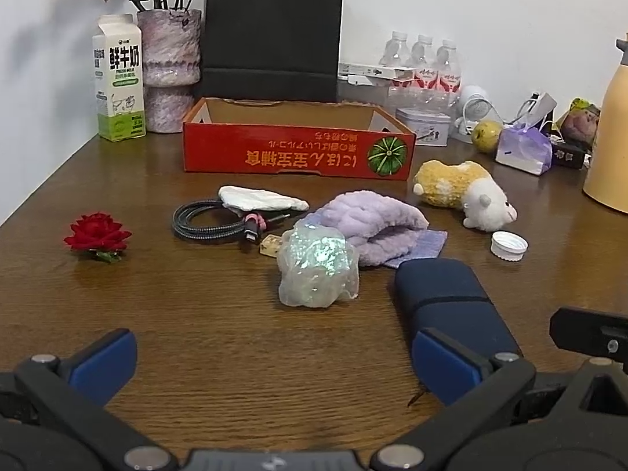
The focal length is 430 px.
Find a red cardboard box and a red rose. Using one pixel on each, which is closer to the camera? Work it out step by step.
Red cardboard box: at (227, 136), depth ≈ 58.4 cm
Red rose: at (95, 232), depth ≈ 36.8 cm
Depths: 36.8 < 58.4
Answer: red rose
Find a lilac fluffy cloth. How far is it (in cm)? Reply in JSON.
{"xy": [382, 227], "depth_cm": 36.9}
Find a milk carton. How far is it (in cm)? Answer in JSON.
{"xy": [118, 44], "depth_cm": 69.0}
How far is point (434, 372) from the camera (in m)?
0.122
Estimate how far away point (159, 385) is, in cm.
25.1
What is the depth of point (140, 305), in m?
0.325
